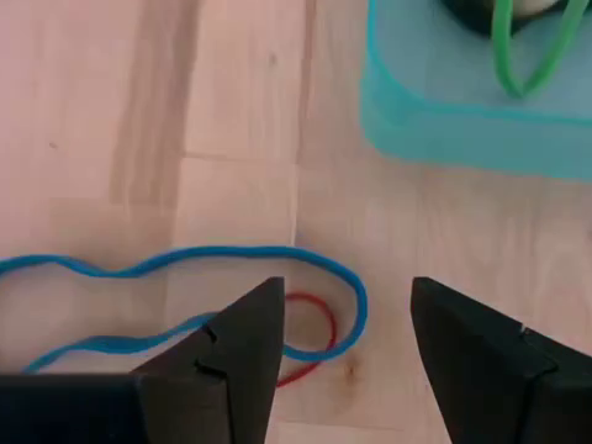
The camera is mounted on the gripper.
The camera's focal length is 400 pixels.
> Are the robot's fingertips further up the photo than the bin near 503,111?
no
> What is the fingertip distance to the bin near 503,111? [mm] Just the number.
106
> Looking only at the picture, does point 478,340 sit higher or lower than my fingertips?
lower
